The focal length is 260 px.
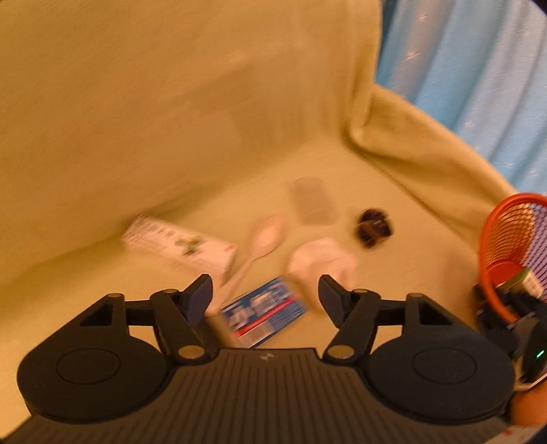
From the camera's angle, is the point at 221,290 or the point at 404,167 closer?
the point at 221,290

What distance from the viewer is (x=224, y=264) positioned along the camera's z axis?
0.835 ft

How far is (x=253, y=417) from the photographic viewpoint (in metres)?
0.04

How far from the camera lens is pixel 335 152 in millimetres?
524

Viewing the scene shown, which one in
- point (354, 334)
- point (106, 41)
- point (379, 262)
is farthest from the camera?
point (379, 262)

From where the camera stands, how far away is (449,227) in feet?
1.49

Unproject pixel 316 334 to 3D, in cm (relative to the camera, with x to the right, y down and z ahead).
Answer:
(5.5, 12.8, 25.1)

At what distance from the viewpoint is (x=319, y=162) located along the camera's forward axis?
478 millimetres

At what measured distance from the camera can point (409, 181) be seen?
19.49 inches

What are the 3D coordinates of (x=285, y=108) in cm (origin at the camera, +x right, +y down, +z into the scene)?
(3.0, -15.9, 34.7)

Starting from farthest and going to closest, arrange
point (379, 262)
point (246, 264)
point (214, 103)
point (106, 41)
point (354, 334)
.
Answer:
point (379, 262) → point (246, 264) → point (214, 103) → point (106, 41) → point (354, 334)

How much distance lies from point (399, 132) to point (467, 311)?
0.38 metres

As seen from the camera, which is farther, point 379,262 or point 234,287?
point 379,262

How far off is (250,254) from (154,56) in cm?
23.3

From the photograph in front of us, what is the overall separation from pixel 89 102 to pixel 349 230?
36.0cm

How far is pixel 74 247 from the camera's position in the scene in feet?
0.70

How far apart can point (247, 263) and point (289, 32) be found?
0.920 ft

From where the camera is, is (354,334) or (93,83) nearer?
(354,334)

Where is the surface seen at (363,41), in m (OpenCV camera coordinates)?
(0.185, -0.331, 0.367)

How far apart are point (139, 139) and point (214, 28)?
0.388 feet

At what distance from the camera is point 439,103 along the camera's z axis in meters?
0.49

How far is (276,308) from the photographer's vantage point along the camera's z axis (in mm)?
231

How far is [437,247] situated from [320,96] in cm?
35.2
